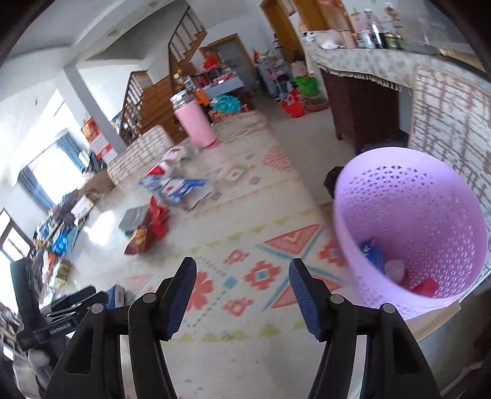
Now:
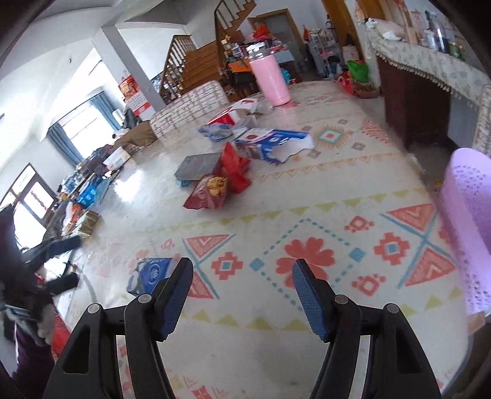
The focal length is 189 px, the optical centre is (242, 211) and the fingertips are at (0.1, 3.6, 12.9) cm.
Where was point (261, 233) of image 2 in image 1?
[169, 270]
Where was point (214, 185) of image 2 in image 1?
[138, 236]
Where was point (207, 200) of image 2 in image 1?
[135, 248]
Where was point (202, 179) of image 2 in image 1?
[134, 230]
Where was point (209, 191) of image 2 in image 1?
[136, 242]
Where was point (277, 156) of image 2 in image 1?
[186, 204]
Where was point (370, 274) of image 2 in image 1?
[239, 298]
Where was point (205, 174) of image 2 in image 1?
[138, 225]
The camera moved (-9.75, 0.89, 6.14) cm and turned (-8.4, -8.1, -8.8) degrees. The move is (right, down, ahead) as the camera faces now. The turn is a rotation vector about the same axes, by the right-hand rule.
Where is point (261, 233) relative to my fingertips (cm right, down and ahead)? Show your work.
Same point in image 1: (169, 270)
Lens distortion: too large to triangulate
Depth: about 20.7 cm
Right of the camera: about 2.2 cm
Down from the camera: about 2.3 cm
Offset = (right, down, depth) - fingertips = (2.2, 2.3, 20.7) - (0.1, 3.6, 12.9) = (2.1, -1.3, 7.8) cm
Would closing now pinch that exact spot? no
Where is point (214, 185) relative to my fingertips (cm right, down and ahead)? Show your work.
Same point in image 1: (138, 236)
Lens distortion: too large to triangulate
Depth: about 24.2 cm
Right of the camera = (x - centre x) * depth / focal length = (214 - 242) * 24.2 / 189 = -3.6 cm
Down from the camera = (y - centre y) * depth / focal length = (185 - 211) * 24.2 / 189 = -3.3 cm
Offset = (right, down, depth) - fingertips = (-3.6, -3.3, 24.2) - (0.1, 3.6, 12.9) = (-3.7, -6.9, 11.3) cm
Would closing now pinch that exact spot? no
